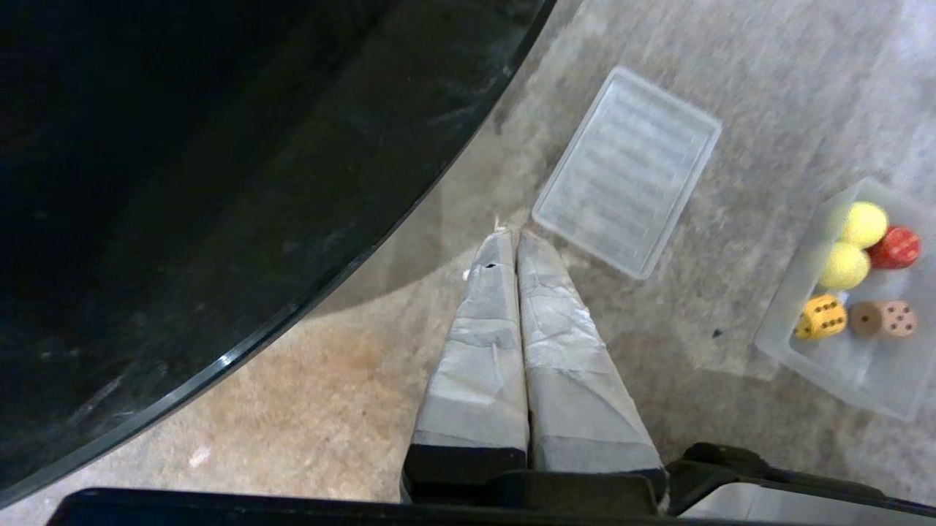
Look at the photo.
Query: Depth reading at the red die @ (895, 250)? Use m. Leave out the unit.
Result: 0.633
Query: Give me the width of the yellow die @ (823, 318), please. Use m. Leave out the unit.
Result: 0.058
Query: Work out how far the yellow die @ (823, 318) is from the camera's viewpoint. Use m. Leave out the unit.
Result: 0.609
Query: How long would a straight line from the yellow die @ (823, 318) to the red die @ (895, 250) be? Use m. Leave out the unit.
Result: 0.148
